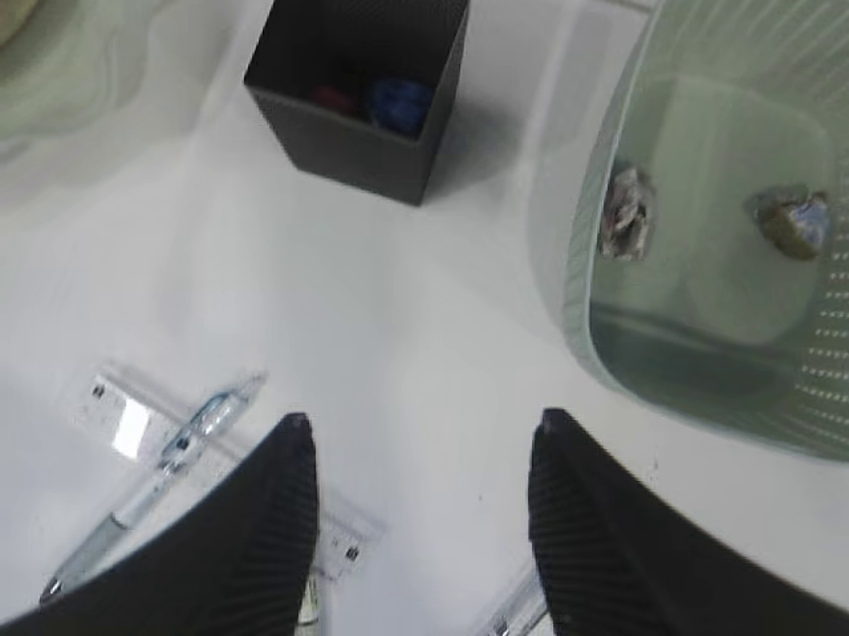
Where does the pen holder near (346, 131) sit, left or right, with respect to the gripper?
Left.

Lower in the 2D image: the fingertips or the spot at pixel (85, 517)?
The spot at pixel (85, 517).

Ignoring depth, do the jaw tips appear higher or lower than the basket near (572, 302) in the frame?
Lower.

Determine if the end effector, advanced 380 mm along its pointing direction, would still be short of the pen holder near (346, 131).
No.

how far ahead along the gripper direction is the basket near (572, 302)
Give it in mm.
~153 mm.

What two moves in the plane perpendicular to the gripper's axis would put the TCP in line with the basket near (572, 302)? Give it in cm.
Right by 6.8 cm; down by 4.7 cm.

